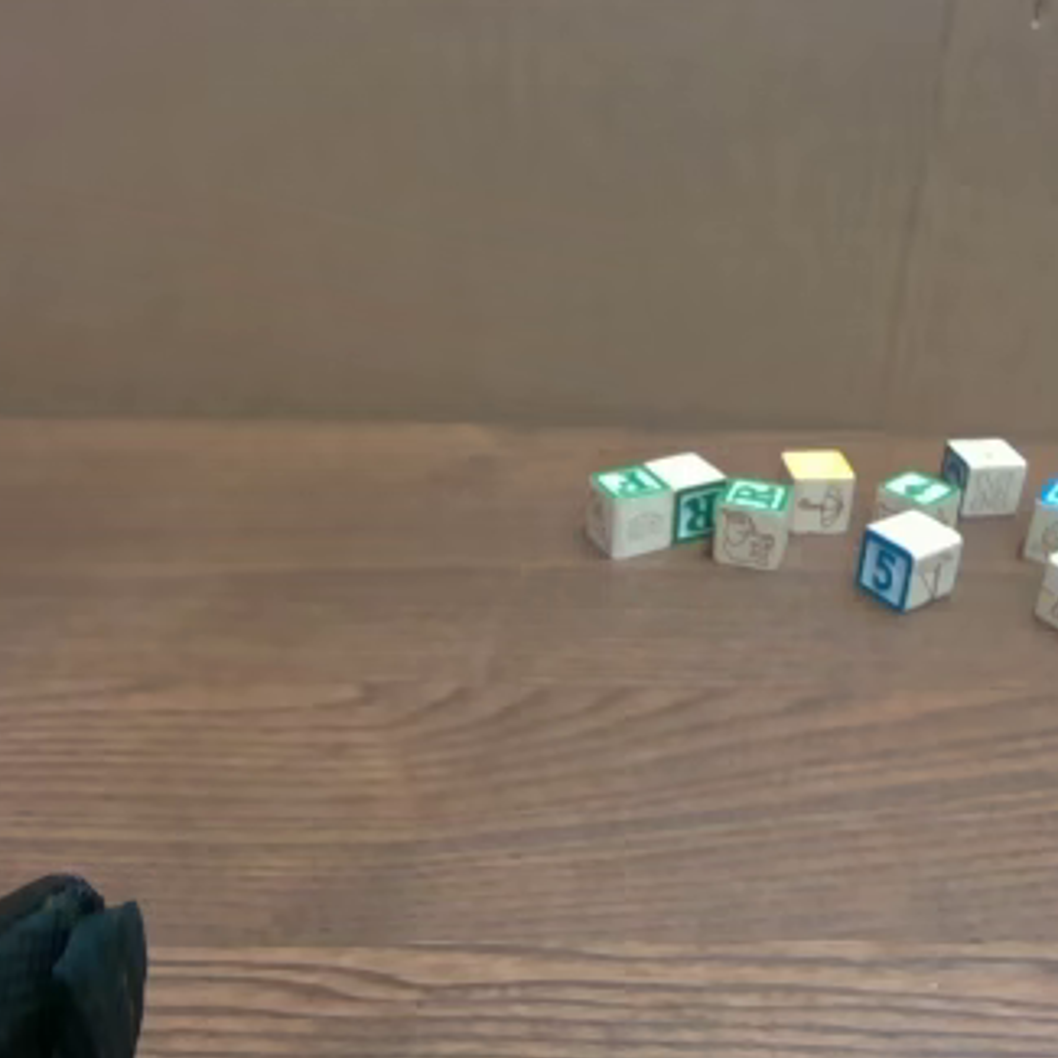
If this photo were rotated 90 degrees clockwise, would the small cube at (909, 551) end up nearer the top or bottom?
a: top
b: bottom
b

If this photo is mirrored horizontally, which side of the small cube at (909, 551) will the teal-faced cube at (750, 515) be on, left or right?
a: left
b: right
b

